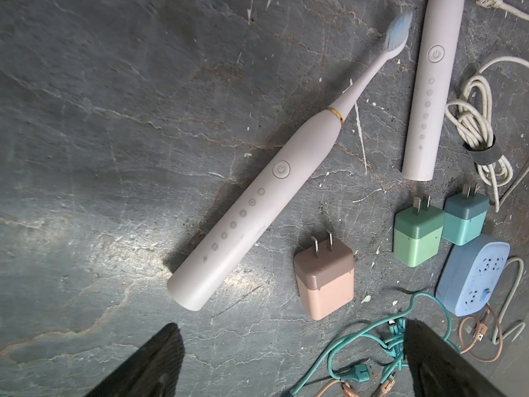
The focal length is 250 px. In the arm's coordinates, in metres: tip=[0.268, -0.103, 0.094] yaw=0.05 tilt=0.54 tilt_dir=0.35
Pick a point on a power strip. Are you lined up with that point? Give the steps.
Power strip: at (474, 266)
Spot straight below the gripper: (243, 260)
Error right in the image ≈ 0.267 m
Error up in the image ≈ -0.081 m
Image right, in the arm's axes = (cos(yaw), sin(yaw)) = (cos(0.05), sin(0.05)) = (0.999, 0.050)
Image up, in the arm's axes = (-sin(yaw), cos(yaw)) = (-0.050, 0.999)
Move = error right · image right + error up · image up = 0.267 · (0.999, 0.050) + (-0.081) · (-0.050, 0.999) = (0.271, -0.068) m
New position = tip + move = (0.268, -0.103) + (0.271, -0.068) = (0.539, -0.171) m
Length of the move = √(0.271² + (-0.068)²) = 0.279 m
Lined up (within 0.02 m)? 0.279 ≥ 0.02, so no
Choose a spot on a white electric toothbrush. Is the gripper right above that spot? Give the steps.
White electric toothbrush: at (196, 279)
Spot straight below the gripper: (243, 260)
Error right in the image ≈ -0.027 m
Error up in the image ≈ -0.004 m
Image right, in the arm's axes = (cos(yaw), sin(yaw)) = (cos(0.05), sin(0.05)) = (0.999, 0.050)
Image up, in the arm's axes = (-sin(yaw), cos(yaw)) = (-0.050, 0.999)
Move = error right · image right + error up · image up = -0.027 · (0.999, 0.050) + (-0.004) · (-0.050, 0.999) = (-0.027, -0.005) m
New position = tip + move = (0.268, -0.103) + (-0.027, -0.005) = (0.241, -0.108) m
Length of the move = √((-0.027)² + (-0.005)²) = 0.027 m
Lined up (within 0.02 m)? 0.027 ≥ 0.02, so no
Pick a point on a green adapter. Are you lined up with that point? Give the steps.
Green adapter: at (418, 221)
Spot straight below the gripper: (243, 260)
Error right in the image ≈ 0.158 m
Error up in the image ≈ -0.009 m, after correcting for the viewing angle (in raw pixels, the point is above the landing spot)
Image right, in the arm's axes = (cos(yaw), sin(yaw)) = (cos(0.05), sin(0.05)) = (0.999, 0.050)
Image up, in the arm's axes = (-sin(yaw), cos(yaw)) = (-0.050, 0.999)
Move = error right · image right + error up · image up = 0.158 · (0.999, 0.050) + (-0.009) · (-0.050, 0.999) = (0.158, -0.001) m
New position = tip + move = (0.268, -0.103) + (0.158, -0.001) = (0.426, -0.104) m
Length of the move = √(0.158² + (-0.001)²) = 0.158 m
Lined up (within 0.02 m)? 0.158 ≥ 0.02, so no
